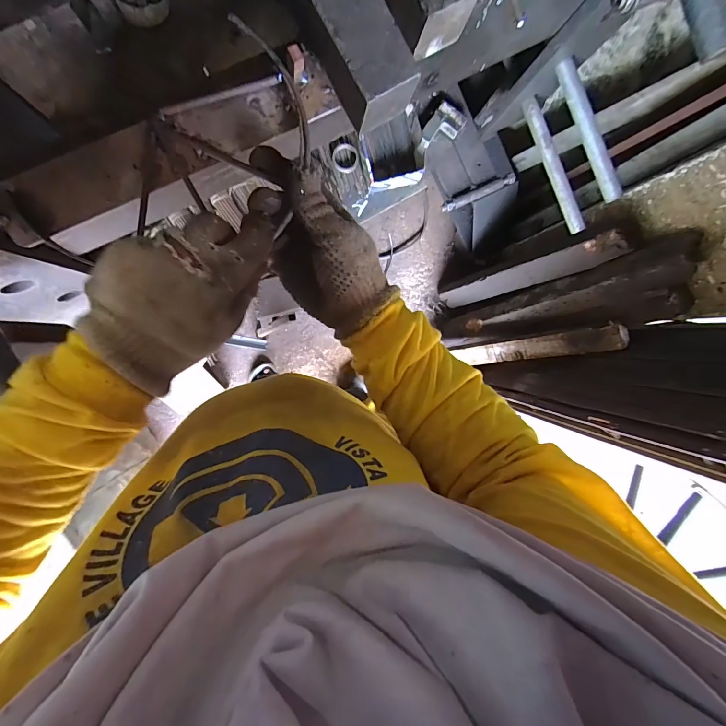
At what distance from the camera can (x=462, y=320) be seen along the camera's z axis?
1.265 m

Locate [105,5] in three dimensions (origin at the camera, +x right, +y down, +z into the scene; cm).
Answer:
(-71.1, -98.5, 103.2)

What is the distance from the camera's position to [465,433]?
31.5 centimetres

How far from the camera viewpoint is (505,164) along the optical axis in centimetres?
107.9

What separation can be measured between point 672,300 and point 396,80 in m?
0.798

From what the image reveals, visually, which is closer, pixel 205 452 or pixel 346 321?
pixel 205 452

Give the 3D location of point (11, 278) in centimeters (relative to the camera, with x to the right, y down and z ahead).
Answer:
(-37.2, -9.0, 39.6)

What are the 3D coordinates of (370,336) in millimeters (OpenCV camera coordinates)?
(6, -23, 324)

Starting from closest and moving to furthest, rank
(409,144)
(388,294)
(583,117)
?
(388,294)
(583,117)
(409,144)

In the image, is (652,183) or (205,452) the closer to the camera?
(205,452)

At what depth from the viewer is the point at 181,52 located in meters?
1.211

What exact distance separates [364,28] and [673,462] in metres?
0.648

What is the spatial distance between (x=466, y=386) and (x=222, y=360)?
1.069 metres

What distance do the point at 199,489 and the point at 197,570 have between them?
3.95 inches

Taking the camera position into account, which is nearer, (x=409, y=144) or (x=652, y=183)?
(x=652, y=183)

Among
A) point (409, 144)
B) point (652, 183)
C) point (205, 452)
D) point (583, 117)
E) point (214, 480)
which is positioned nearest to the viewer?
point (214, 480)

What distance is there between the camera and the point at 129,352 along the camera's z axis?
241mm

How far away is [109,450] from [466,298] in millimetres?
1093

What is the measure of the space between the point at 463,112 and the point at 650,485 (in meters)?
1.091

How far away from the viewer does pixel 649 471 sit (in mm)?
1017

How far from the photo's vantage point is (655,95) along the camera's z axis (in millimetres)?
720

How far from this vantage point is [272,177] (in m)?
0.307

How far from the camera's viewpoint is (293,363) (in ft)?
4.226
